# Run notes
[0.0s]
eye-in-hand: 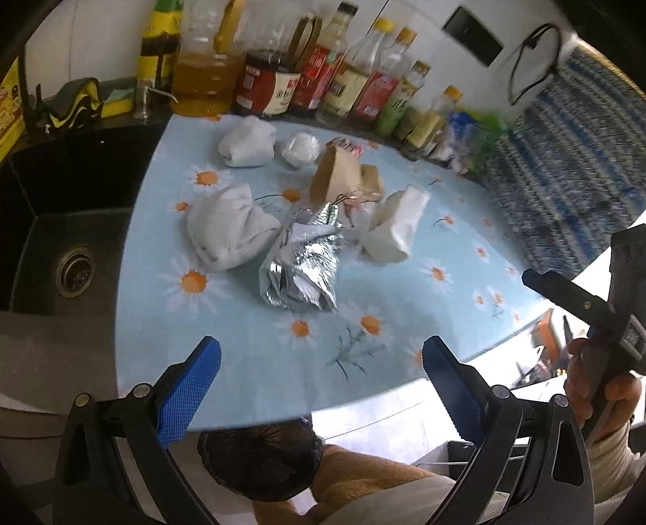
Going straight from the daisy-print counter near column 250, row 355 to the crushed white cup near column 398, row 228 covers nineteen centimetres.
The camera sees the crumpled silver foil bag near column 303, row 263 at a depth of eighteen centimetres.
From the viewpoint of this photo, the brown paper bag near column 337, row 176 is twenty-four centimetres away.
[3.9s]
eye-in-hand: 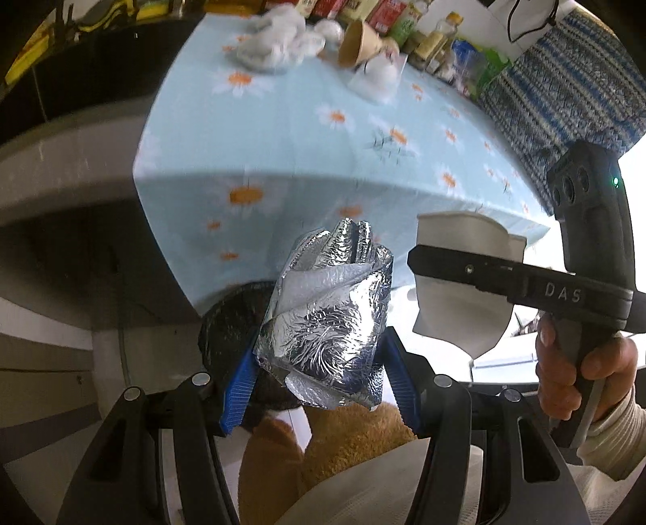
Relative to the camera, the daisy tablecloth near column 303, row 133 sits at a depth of eighteen centimetres.
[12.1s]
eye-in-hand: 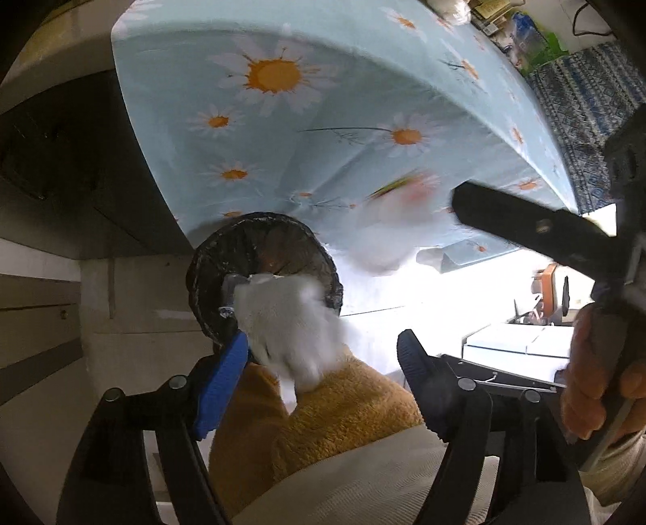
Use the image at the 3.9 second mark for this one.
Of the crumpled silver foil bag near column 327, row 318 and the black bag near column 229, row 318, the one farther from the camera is the black bag.
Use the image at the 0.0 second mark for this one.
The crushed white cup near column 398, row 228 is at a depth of twenty-five centimetres.
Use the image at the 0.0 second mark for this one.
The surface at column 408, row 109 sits forty-six centimetres from the camera.
